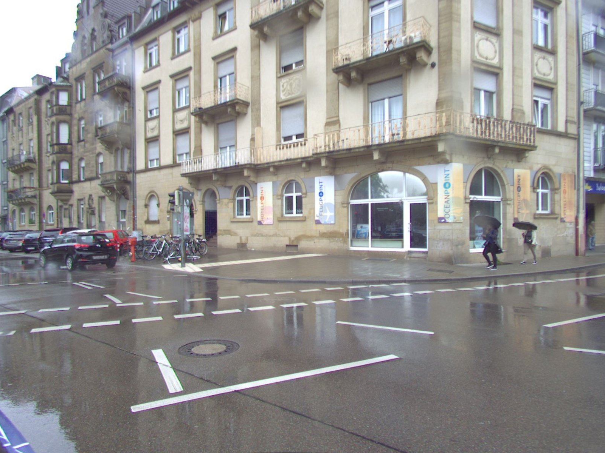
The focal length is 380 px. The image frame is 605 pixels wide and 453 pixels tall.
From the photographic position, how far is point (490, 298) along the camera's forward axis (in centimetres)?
1532

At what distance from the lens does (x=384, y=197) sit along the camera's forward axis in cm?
1633

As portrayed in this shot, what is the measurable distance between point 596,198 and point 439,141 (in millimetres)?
20938

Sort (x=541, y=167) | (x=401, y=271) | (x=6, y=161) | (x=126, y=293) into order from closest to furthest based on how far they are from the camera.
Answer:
(x=126, y=293) < (x=401, y=271) < (x=541, y=167) < (x=6, y=161)

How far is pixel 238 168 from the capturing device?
19974 mm

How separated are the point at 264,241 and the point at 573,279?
49.3ft

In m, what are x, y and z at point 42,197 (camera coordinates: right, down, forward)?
(-27.83, -2.96, 39.38)

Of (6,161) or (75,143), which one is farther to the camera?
(6,161)

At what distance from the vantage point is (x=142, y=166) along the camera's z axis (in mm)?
27618

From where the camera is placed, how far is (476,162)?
15091 millimetres

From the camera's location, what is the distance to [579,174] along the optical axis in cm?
1842

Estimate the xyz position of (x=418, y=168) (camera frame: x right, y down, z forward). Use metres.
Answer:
(4.61, -2.26, 15.23)

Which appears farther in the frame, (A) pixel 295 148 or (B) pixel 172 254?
(A) pixel 295 148

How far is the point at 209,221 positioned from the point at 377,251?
39.1 feet

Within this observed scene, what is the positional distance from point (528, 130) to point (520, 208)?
3.12 m

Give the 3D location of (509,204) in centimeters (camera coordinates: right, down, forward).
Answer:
(860, -91, 1605)

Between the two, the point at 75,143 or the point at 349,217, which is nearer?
the point at 349,217

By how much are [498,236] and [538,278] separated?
3513 millimetres

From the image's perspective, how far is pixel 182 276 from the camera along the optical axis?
1276cm

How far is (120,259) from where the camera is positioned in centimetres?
1399

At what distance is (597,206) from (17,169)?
54.2 metres

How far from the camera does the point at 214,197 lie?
79.5ft

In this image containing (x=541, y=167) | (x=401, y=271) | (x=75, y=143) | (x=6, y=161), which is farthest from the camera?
(x=6, y=161)
